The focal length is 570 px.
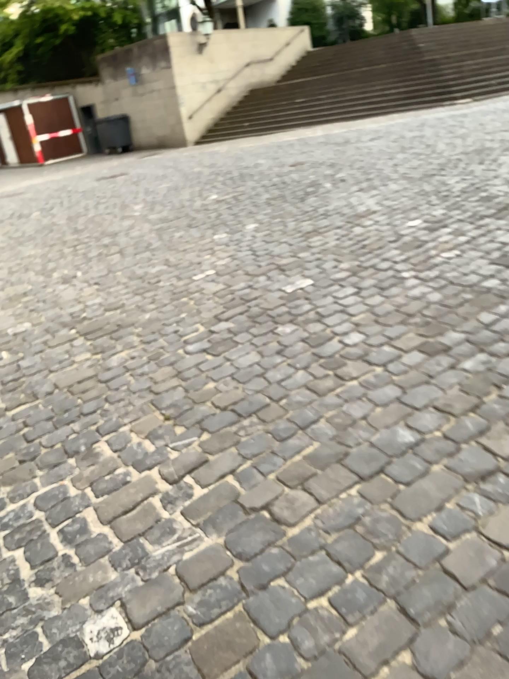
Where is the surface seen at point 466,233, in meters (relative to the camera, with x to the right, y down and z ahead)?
(1.54, -0.76, 4.18)

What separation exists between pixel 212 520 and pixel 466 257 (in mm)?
2607

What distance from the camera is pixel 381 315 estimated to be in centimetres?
321

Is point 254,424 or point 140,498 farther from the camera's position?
point 254,424

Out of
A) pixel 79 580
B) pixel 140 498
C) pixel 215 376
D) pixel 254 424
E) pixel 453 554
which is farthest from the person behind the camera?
pixel 215 376

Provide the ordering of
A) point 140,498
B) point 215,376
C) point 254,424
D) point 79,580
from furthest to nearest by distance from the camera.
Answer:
point 215,376 → point 254,424 → point 140,498 → point 79,580

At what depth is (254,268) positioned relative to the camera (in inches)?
175

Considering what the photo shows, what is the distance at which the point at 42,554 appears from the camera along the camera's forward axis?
6.62 ft

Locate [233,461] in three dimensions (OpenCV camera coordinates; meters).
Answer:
(-0.09, 0.49, 2.27)

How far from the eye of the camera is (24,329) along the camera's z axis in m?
4.05

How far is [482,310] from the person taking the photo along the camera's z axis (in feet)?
9.91

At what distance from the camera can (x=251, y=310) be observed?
3629 mm

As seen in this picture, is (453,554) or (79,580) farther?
(79,580)

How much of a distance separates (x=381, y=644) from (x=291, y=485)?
0.69 meters

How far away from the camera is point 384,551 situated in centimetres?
173

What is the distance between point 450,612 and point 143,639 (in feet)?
2.79

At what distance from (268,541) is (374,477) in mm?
451

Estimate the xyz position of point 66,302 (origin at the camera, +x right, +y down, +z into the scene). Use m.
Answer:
(-1.50, -0.28, 4.52)

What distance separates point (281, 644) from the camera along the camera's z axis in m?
1.52

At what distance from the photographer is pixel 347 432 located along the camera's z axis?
2.31 metres

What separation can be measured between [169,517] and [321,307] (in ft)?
5.86

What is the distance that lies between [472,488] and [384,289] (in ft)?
6.08
